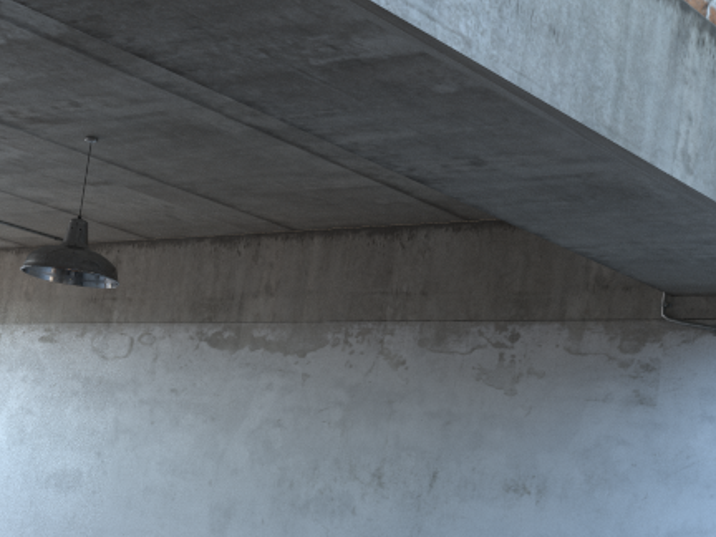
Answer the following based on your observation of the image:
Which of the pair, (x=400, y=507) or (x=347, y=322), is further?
(x=347, y=322)

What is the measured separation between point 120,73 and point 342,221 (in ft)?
8.40

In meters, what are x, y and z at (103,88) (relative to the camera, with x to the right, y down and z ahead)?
(-1.17, -0.83, 7.06)

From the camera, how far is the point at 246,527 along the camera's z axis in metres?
9.24

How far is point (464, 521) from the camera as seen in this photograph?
26.7 feet

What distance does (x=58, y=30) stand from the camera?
20.8 ft

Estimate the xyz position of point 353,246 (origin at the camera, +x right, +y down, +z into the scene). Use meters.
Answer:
(-0.02, -0.13, 9.19)

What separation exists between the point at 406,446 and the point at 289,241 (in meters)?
1.74

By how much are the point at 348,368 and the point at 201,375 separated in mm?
1291

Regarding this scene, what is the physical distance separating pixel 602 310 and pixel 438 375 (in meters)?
1.14

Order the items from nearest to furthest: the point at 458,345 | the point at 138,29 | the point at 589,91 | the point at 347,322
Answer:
the point at 138,29 → the point at 589,91 → the point at 458,345 → the point at 347,322

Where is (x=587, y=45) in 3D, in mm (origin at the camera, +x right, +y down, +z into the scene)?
(780, -753, 5009)

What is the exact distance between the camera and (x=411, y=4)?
4306 mm

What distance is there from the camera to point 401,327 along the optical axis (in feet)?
28.8

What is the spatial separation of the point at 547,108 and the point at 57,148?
13.5ft

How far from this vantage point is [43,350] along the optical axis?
11.0m

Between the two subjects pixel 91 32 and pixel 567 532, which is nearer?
pixel 91 32

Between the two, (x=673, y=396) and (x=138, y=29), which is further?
(x=673, y=396)

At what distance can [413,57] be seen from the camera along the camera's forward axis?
458cm

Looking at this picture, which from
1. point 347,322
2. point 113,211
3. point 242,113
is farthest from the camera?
point 113,211

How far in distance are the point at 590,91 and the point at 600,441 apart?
10.2 ft

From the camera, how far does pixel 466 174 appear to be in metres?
5.82

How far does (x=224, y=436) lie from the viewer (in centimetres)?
955
